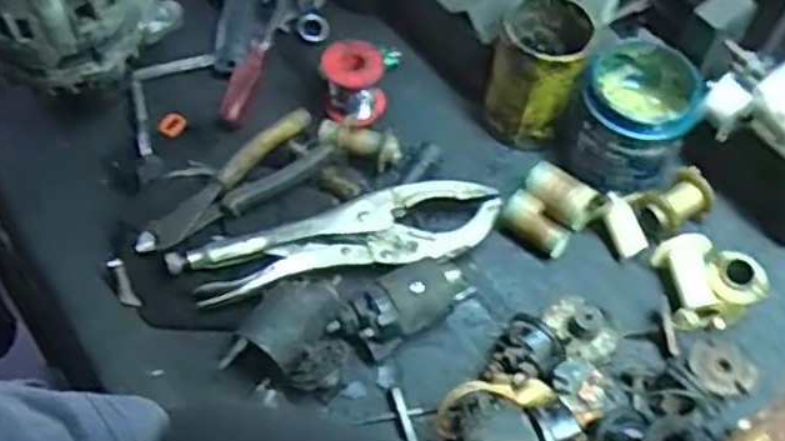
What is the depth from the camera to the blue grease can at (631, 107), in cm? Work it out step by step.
Edge pixels: (664, 43), (594, 188)
Physical size parallel to the image plane: about 13.3 cm
Apparent size = sqrt((664 - 594)^2 + (188 - 43)^2) = 161 px
Focal length: about 850 px
Depth = focal length * physical size / apparent size = 850 * 13.3 / 161 = 70.2 cm
